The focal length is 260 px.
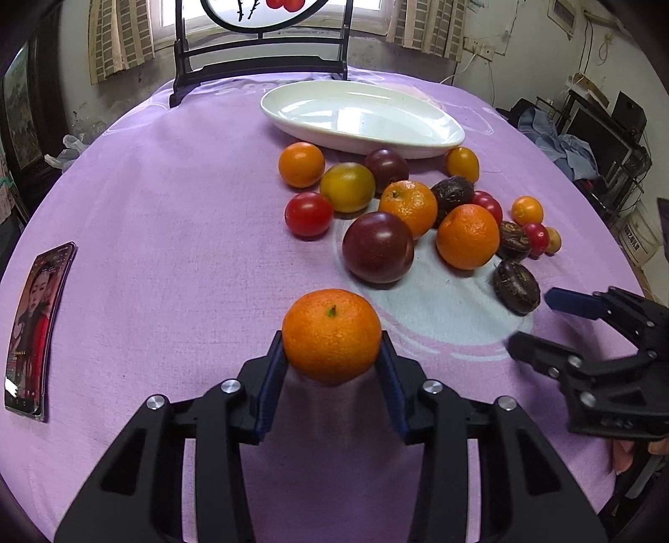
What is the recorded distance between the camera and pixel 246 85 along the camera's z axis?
0.385m

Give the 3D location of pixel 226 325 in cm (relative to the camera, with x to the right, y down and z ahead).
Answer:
(-5.6, 2.7, 12.9)

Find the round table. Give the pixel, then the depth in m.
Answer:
(167, 188), 0.190 m

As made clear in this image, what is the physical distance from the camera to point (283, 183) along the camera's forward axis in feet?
0.663

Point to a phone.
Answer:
(34,330)

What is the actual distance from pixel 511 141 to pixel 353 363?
523 millimetres

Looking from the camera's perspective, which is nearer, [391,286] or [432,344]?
[432,344]

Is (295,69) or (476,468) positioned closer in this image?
(476,468)

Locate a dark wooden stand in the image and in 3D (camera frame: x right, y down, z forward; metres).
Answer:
(261,66), at (-0.144, -0.432, 0.388)

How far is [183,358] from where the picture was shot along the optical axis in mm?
115

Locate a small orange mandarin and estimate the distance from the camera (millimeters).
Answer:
(331, 335), 98 millimeters

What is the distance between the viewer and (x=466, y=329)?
138 mm

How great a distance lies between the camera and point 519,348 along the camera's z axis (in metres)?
0.119

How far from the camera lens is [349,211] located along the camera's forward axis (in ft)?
0.587

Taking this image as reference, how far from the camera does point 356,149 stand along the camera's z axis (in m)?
0.210

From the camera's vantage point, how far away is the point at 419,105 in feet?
1.053

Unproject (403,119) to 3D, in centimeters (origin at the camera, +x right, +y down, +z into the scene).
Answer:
(10.6, -22.6, 31.4)

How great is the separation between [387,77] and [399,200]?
1.765 ft

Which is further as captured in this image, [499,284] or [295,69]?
[295,69]

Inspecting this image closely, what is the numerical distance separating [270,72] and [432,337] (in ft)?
1.832

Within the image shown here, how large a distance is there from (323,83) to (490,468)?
1.506 feet
